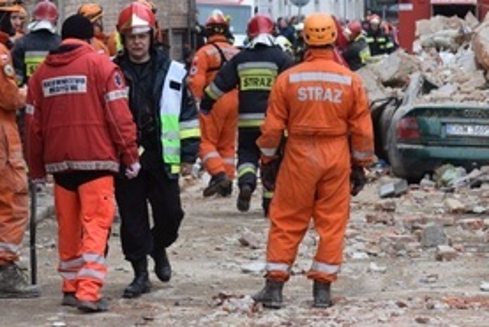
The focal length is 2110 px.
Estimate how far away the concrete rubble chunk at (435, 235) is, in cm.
1621.9
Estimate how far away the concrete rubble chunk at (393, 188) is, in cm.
2096.9
